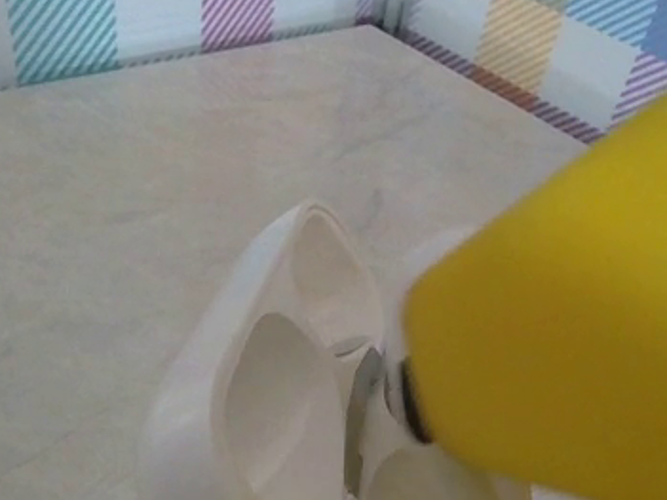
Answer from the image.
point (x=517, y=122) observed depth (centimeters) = 70.3
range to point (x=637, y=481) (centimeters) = 4.6
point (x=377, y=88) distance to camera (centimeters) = 71.4
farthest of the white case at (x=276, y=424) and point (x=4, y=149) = point (x=4, y=149)
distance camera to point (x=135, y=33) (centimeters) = 68.0
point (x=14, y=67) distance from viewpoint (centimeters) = 61.7
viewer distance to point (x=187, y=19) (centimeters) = 71.1
